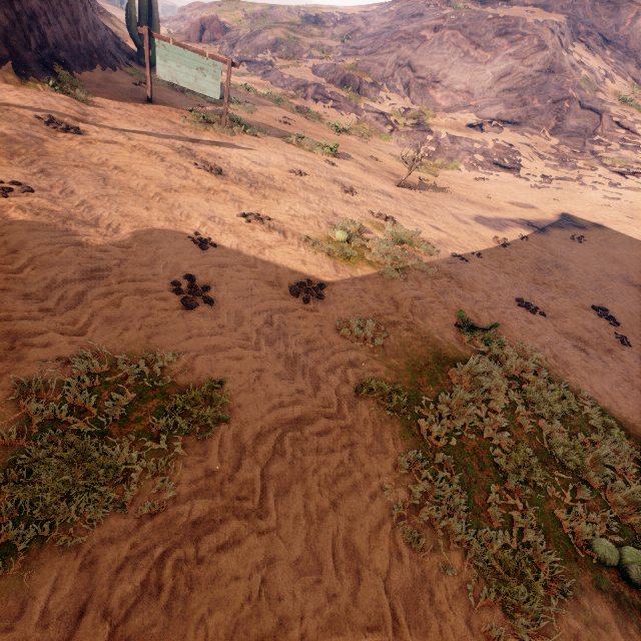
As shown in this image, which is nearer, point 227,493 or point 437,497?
point 227,493

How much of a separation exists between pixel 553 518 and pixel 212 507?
378 centimetres

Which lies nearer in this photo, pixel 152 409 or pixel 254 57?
pixel 152 409

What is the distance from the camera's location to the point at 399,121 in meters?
22.7

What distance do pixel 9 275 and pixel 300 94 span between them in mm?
27821

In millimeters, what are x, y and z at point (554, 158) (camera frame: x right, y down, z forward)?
(14092, -9747, 19312)

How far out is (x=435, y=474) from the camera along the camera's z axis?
362 centimetres

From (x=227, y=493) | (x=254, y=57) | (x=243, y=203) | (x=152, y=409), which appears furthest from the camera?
(x=254, y=57)

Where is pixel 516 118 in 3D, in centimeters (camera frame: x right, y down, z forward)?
(1355, -1396, 2217)

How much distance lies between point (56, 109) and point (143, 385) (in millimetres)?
9370

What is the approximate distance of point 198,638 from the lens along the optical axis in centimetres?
213

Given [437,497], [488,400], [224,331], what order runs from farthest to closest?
[488,400], [224,331], [437,497]

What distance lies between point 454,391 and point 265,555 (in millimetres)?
3306

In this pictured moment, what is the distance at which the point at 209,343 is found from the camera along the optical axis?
13.2 ft

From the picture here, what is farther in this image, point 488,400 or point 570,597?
point 488,400

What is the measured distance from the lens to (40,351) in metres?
3.30

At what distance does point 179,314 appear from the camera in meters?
4.28

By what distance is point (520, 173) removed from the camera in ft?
60.6

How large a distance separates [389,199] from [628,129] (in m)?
20.0

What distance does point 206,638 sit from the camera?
2.14 m

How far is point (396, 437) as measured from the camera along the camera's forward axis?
3.86m

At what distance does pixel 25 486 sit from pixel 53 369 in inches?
46.3

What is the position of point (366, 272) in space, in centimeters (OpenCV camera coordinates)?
(98, -102, 690)
